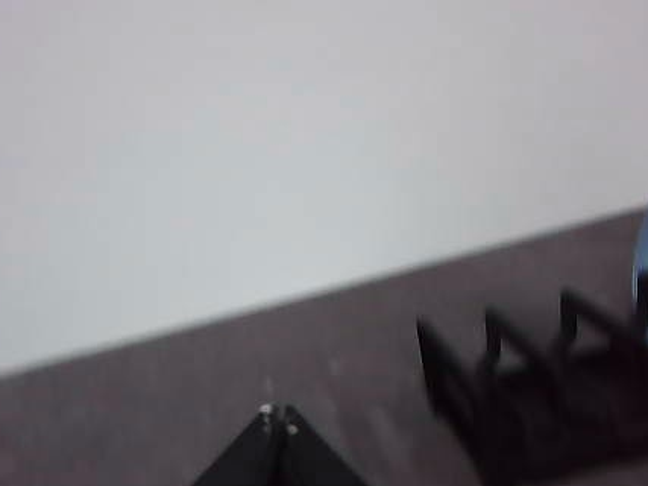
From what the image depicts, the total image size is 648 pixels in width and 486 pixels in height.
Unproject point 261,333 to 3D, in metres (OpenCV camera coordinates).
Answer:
(-0.067, 0.097, 0.731)

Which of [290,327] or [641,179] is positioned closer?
[290,327]

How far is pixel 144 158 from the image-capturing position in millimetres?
732

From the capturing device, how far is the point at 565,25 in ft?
2.606

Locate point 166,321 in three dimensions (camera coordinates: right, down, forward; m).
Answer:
(-0.182, 0.090, 0.782)

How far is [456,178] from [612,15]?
0.238m

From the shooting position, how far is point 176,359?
708mm

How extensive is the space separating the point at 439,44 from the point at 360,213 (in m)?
0.198

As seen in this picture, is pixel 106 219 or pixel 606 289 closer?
pixel 606 289

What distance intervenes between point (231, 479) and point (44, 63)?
2.250 ft

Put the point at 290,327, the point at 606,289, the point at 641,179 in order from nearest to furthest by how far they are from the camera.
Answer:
the point at 606,289 → the point at 290,327 → the point at 641,179

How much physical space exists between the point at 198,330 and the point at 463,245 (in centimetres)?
33.2

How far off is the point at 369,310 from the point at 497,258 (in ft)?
0.566

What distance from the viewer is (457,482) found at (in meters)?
0.450

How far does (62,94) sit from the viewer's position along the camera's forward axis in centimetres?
70.1

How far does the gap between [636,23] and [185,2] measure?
1.623 ft

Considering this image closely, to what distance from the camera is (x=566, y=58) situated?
805 millimetres

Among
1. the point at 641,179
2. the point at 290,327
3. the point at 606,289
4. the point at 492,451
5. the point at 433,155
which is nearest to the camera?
the point at 492,451

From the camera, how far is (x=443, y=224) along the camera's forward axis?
82.8cm

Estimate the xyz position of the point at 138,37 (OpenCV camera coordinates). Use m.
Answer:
(-0.188, -0.208, 0.705)

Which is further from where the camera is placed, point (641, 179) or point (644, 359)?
point (641, 179)

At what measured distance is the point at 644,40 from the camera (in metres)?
0.817

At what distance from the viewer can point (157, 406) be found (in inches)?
24.41
